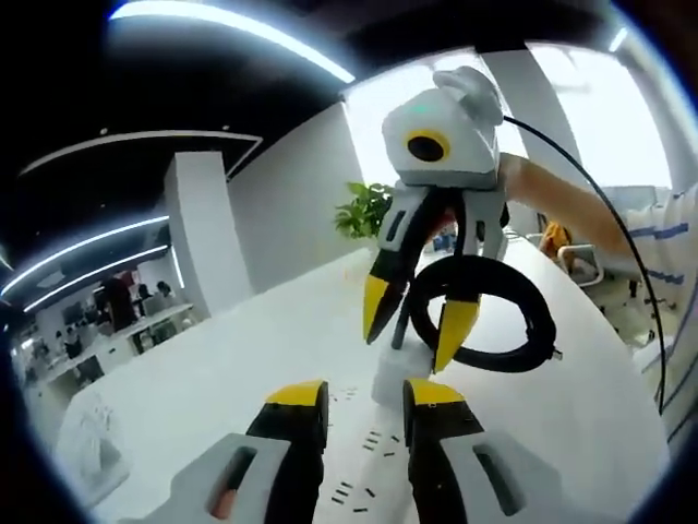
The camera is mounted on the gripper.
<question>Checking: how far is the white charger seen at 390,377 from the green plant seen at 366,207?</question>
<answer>0.83 m</answer>
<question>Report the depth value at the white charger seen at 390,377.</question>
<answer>0.16 m</answer>
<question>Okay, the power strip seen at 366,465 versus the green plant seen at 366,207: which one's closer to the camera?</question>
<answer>the power strip</answer>
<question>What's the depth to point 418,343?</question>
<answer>0.17 m</answer>
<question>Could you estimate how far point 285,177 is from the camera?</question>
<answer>2.79 m</answer>
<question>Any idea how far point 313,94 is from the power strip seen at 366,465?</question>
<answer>3.09 m</answer>
